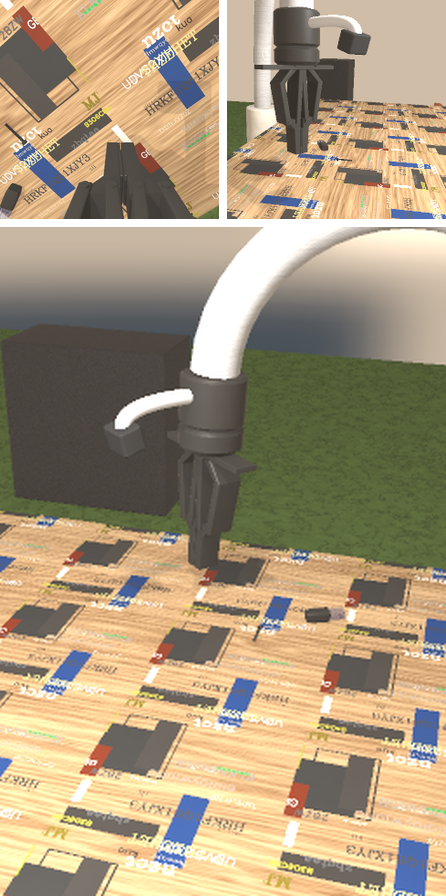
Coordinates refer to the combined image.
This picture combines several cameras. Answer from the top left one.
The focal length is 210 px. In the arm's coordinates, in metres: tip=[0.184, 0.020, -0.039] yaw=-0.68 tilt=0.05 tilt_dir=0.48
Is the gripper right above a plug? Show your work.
Plug: pixel (9, 200)
Going straight down, the gripper lands at: (117, 133)
Offset right in the image ~ -0.105 m
Offset up in the image ~ -0.066 m
Image right, in the arm's axes = (cos(yaw), sin(yaw)) = (cos(-0.68), sin(-0.68)) = (0.778, -0.629)
Image up, in the arm's axes = (-sin(yaw), cos(yaw)) = (0.629, 0.778)
Move = offset right * image right + offset up * image up = -0.105 * (0.778, -0.629) + (-0.066) * (0.629, 0.778) = (-0.123, 0.015) m
Goal = tip + move = (0.184, 0.020) + (-0.123, 0.015) = (0.061, 0.035) m
Length of the move = sqrt((-0.123)**2 + 0.015**2) = 0.124 m
Lined up (within 0.02 m)? 0.124 >= 0.02, so no
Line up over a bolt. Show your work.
Bolt: pixel (16, 134)
Going straight down, the gripper lands at: (117, 133)
Offset right in the image ~ -0.094 m
Offset up in the image ~ 0.001 m
Image right, in the arm's axes = (cos(yaw), sin(yaw)) = (cos(-0.68), sin(-0.68)) = (0.778, -0.629)
Image up, in the arm's axes = (-sin(yaw), cos(yaw)) = (0.629, 0.778)
Move = offset right * image right + offset up * image up = -0.094 * (0.778, -0.629) + 0.001 * (0.629, 0.778) = (-0.073, 0.060) m
Goal = tip + move = (0.184, 0.020) + (-0.073, 0.060) = (0.111, 0.080) m
Length of the move = sqrt((-0.073)**2 + 0.060**2) = 0.094 m
Lined up already (within 0.02 m)? 0.094 >= 0.02, so no
